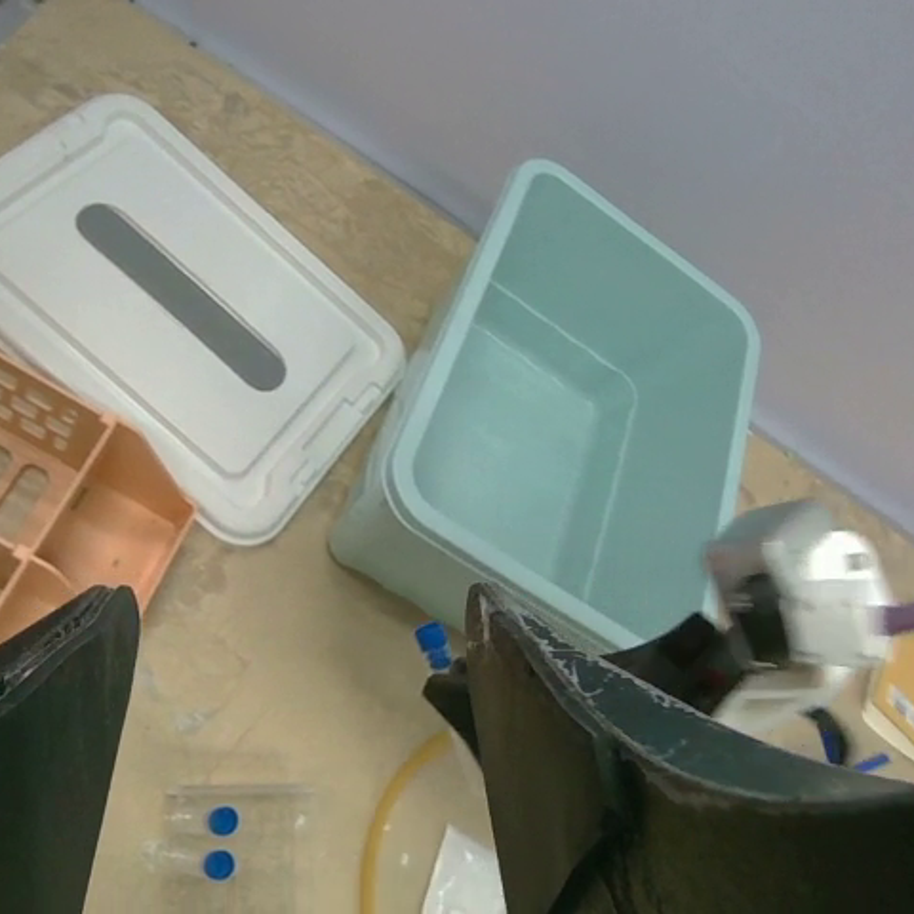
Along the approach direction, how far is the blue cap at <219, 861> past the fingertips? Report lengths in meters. 0.035 meters
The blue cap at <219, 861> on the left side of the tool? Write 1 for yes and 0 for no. 1
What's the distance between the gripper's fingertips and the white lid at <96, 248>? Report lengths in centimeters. 43.6 centimeters
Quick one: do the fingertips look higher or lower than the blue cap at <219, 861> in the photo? higher
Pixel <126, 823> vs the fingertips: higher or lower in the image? lower
